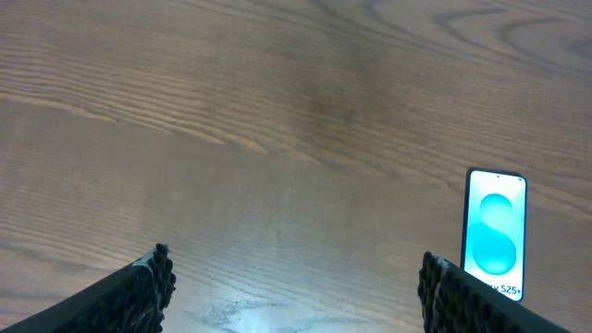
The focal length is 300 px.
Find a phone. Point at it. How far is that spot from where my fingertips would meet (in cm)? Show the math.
Where the fingertips would meet: at (295, 273), depth ~ 9.5 cm
Phone: at (494, 225), depth ~ 37.8 cm
Ahead = object depth - fingertip depth = 37.8 - 9.5 = 28.3 cm
Right of the fingertips ~ 24.9 cm
Down from the fingertips ~ 4.0 cm
Total distance = sqrt(ahead**2 + right**2 + down**2) = sqrt(28.3**2 + 24.9**2 + 4.0**2) = 37.9 cm
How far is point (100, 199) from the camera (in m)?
0.392
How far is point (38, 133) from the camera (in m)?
0.408
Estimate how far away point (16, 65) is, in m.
0.426
